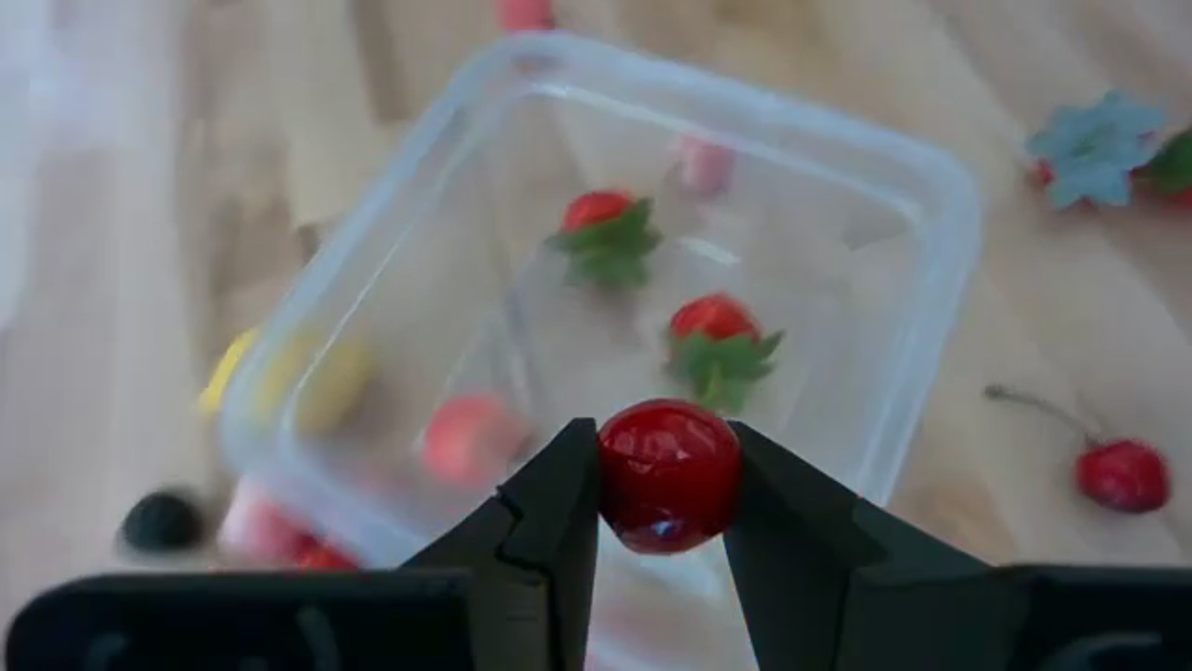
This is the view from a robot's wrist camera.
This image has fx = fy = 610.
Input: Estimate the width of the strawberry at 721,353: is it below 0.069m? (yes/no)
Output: Yes
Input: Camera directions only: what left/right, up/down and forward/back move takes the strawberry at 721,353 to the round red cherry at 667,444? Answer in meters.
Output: Left: 0.031m, down: 0.011m and back: 0.113m
